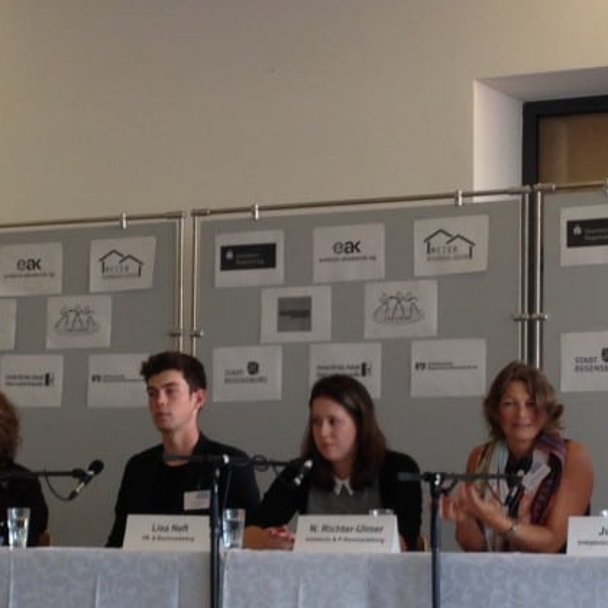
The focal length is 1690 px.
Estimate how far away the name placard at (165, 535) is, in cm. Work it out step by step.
Endpoints: (124, 534), (209, 534)
Physical size: about 18.3 cm
Size in pixels = 209 - 124 = 85 px
Depth = focal length * physical size / size in pixels = 1690 * 18.3 / 85 = 363.8 cm
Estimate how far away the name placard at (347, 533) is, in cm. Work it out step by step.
Endpoints: (293, 535), (400, 534)
Physical size: about 21.6 cm
Size in pixels = sqrt((400 - 293)^2 + (535 - 534)^2) = 107 px
Depth = focal length * physical size / size in pixels = 1690 * 21.6 / 107 = 341.2 cm
